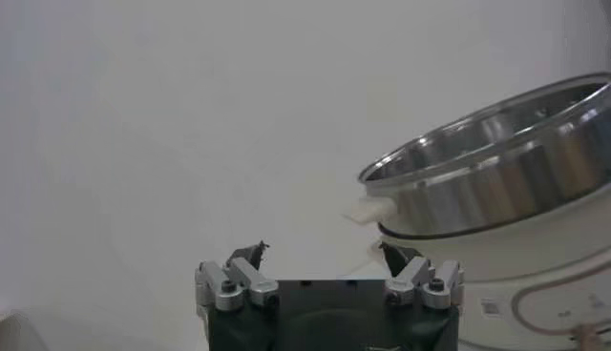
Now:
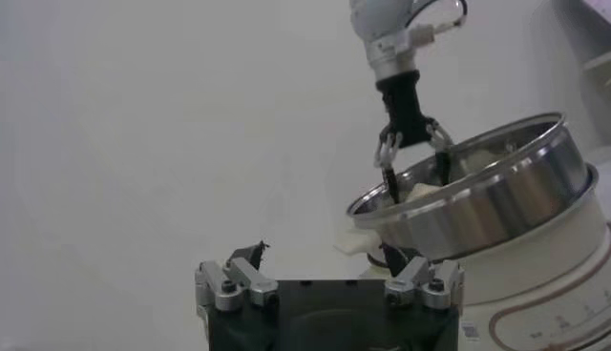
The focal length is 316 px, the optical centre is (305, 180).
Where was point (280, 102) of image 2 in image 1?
[288, 66]
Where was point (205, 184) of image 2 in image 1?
[209, 152]
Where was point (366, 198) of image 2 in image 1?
[379, 165]
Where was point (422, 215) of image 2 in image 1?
[443, 183]
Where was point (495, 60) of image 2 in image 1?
[519, 25]
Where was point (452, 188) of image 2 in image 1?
[478, 155]
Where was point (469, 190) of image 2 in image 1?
[498, 157]
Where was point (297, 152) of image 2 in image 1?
[305, 120]
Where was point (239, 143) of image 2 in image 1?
[244, 109]
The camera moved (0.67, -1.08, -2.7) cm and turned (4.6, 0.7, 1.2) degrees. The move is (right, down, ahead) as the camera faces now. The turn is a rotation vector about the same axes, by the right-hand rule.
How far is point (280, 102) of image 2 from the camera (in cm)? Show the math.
In image 1: (288, 66)
Lens distortion: small
Corrected for the turn = (288, 66) rotated by (-4.6, -0.7, -1.2) degrees = (283, 94)
Parallax in y = 94 − 102 = -8 px, too small to triangulate
Depth ≈ 70.1 cm
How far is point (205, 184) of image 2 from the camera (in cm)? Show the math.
In image 1: (209, 152)
Lens distortion: small
Corrected for the turn = (209, 152) rotated by (-4.6, -0.7, -1.2) degrees = (205, 179)
Parallax in y = 179 − 184 = -5 px, too small to triangulate
Depth ≈ 65.5 cm
